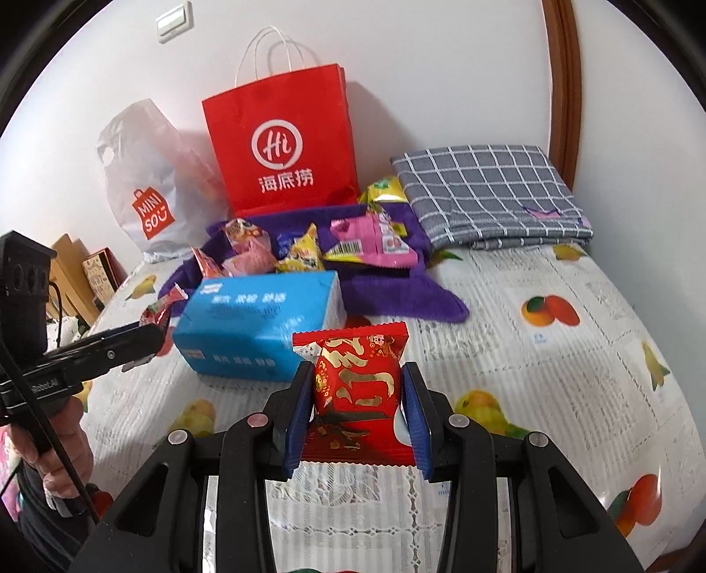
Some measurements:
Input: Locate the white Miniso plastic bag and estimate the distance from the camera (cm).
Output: (146, 185), 33.7cm
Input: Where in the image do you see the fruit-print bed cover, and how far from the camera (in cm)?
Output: (551, 375), 19.6cm
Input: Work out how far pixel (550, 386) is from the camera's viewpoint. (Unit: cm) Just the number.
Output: 18.8
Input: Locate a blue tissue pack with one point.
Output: (260, 326)
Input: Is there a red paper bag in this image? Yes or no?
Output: Yes
